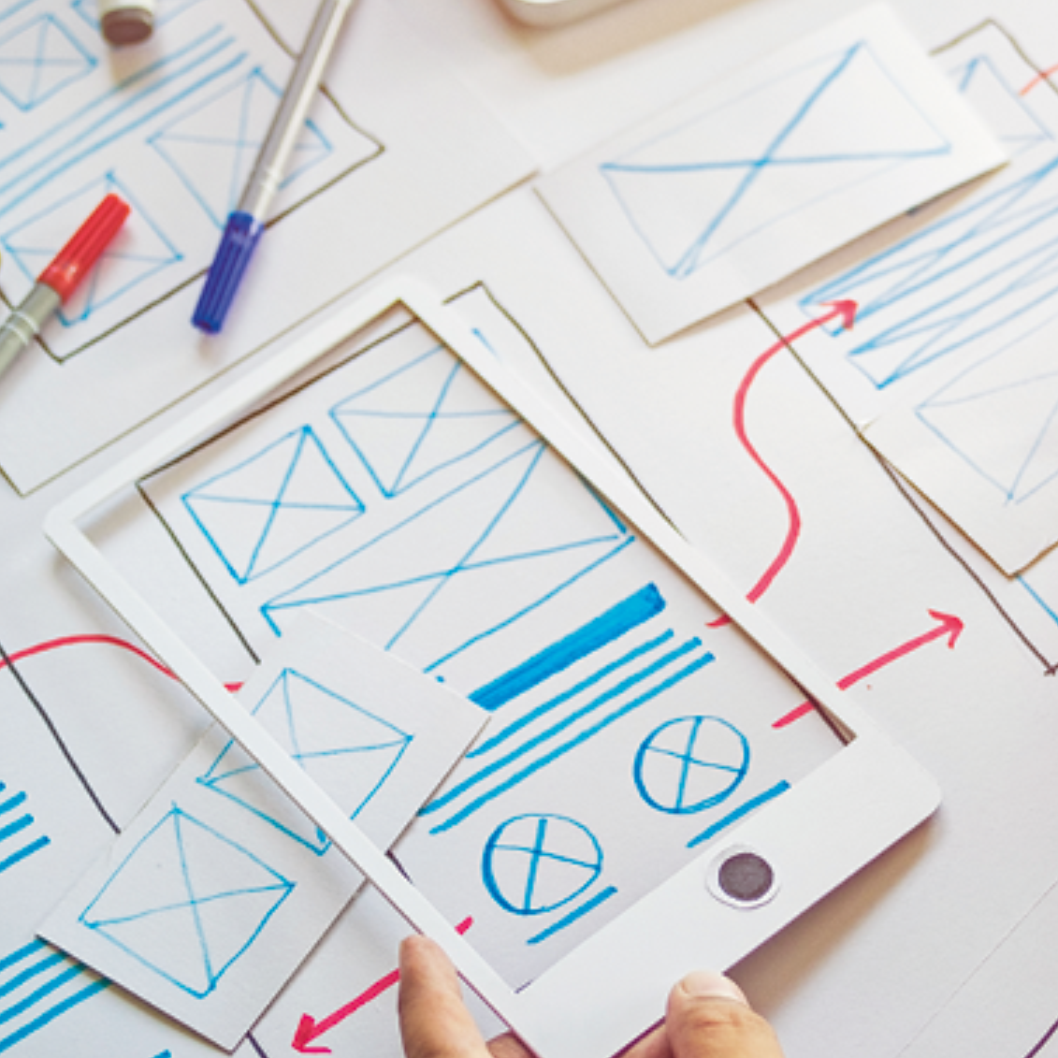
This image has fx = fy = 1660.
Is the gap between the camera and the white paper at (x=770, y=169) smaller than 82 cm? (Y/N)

Y

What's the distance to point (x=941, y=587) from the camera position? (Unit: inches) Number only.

16.5

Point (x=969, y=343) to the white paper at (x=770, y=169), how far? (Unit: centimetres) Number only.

7.5

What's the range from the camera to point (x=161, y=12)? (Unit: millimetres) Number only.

476

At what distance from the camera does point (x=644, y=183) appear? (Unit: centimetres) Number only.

45.9

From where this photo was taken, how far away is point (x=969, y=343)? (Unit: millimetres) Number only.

444

